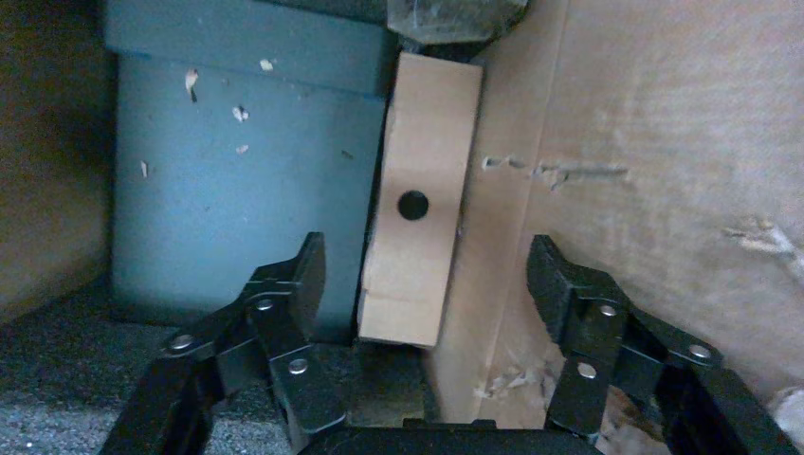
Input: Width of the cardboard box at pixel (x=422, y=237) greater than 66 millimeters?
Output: No.
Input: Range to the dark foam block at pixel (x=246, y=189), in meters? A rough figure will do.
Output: ~0.28 meters.
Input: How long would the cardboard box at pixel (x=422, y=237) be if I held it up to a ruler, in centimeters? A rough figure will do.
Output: ~17 centimeters.
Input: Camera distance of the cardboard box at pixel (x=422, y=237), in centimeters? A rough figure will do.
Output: ~25 centimeters.
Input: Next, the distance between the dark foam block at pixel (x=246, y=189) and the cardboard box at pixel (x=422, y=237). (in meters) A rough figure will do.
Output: ~0.12 meters.
